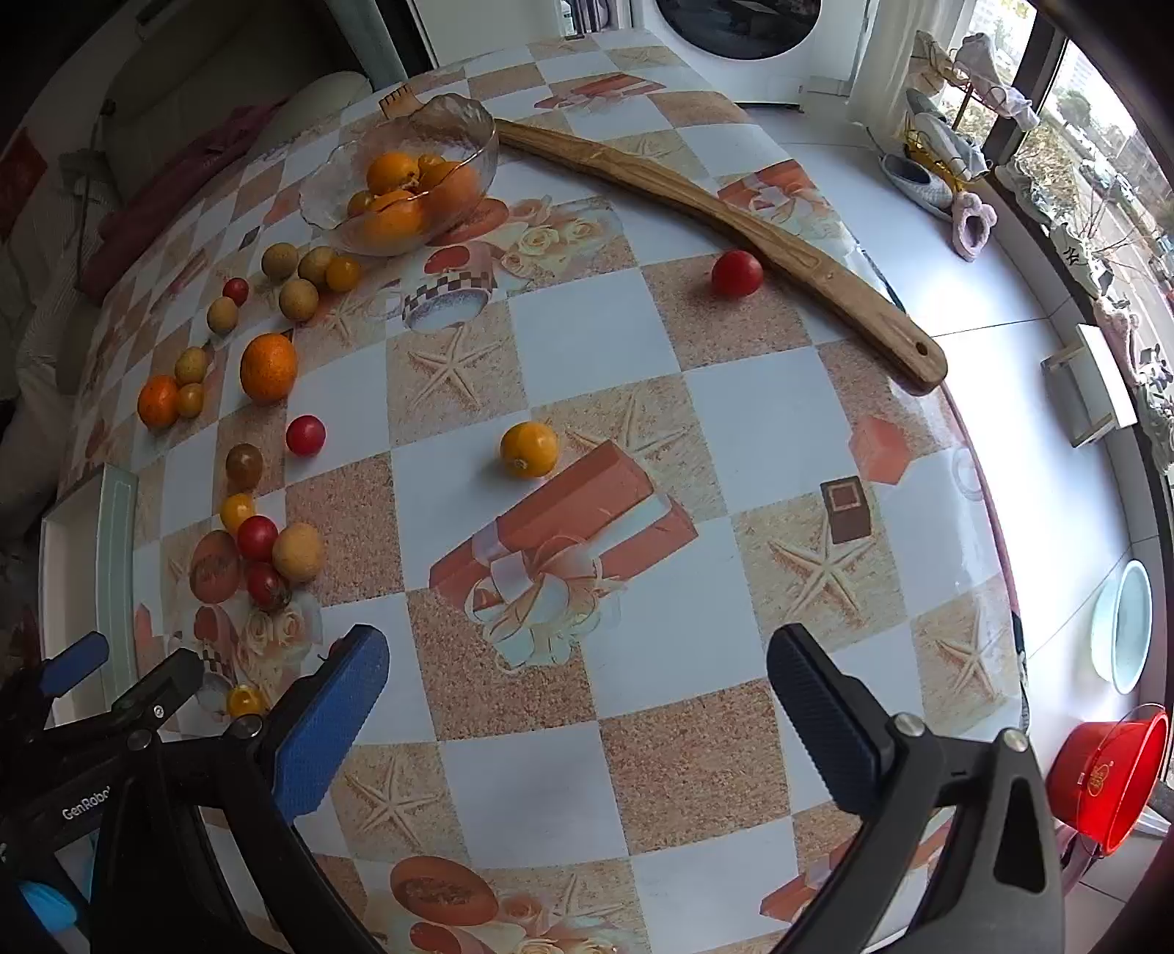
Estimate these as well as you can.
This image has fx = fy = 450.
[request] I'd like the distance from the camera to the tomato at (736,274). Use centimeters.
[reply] Close to 17.2 cm.
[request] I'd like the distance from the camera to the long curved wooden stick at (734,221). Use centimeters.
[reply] Close to 18.5 cm.
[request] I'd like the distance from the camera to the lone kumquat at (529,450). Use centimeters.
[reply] Close to 16.5 cm.
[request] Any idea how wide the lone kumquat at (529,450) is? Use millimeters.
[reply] That'd be about 23 mm.
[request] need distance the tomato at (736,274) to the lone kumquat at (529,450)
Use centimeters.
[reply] Roughly 12.0 cm in a straight line.
